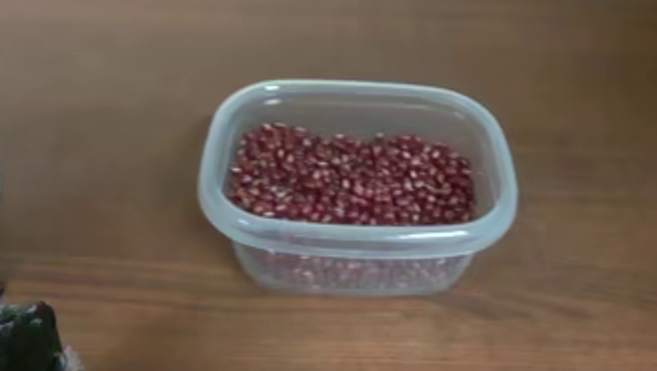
> The gripper needs to line up with the bowl at (311, 257); what side-to-side move does that take? Report lengths in inches.
left: 1.5 inches
> I need the approach-axis distance from the fingertips to the bowl at (311, 257). Report lengths in inches.
7.5 inches
